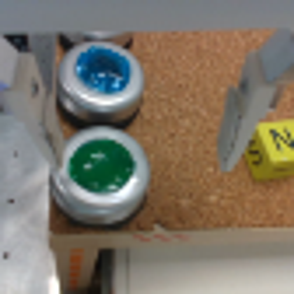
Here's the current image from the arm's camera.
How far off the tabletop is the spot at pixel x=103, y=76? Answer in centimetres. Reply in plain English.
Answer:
Measured up from the tabletop, the spot at pixel x=103, y=76 is at 4.4 centimeters.
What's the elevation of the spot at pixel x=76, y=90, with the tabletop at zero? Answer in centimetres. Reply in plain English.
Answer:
Measured up from the tabletop, the spot at pixel x=76, y=90 is at 4.0 centimeters.
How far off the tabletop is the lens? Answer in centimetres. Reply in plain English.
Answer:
The lens's height over the tabletop is 26.2 centimeters.
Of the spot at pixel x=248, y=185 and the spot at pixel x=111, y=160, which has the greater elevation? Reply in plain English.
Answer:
The one that's higher is the spot at pixel x=111, y=160.
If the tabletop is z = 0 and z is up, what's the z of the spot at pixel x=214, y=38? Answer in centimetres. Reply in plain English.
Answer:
The spot at pixel x=214, y=38 is 0.0 centimeters above the tabletop.
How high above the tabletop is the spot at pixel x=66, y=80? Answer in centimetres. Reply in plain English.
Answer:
Relative to the tabletop, the height of the spot at pixel x=66, y=80 is 4.0 centimeters.
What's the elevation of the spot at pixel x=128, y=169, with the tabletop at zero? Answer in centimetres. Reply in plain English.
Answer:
Measured up from the tabletop, the spot at pixel x=128, y=169 is at 4.0 centimeters.
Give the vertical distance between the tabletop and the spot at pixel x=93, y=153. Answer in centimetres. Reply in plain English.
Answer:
The spot at pixel x=93, y=153 is 4.2 centimeters above the tabletop.
